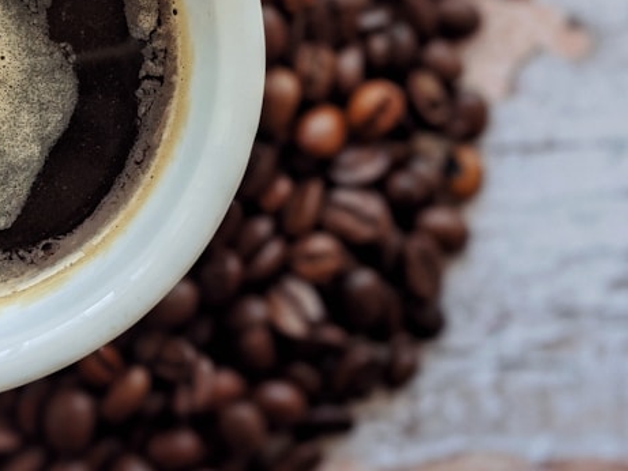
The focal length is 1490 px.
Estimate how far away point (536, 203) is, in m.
0.264
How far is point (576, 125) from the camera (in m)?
0.266
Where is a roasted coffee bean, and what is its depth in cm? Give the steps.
Location: (357, 215)
Endpoints: (324, 206), (391, 226)
Apparent span = √((391 − 324)² + (226 − 206)²) = 70 px
Real span ≈ 1.2 cm
Distance from the camera = focal length × real span / apparent span = 1490 × 1.2 / 70 = 25.5 cm
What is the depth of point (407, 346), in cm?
25.7
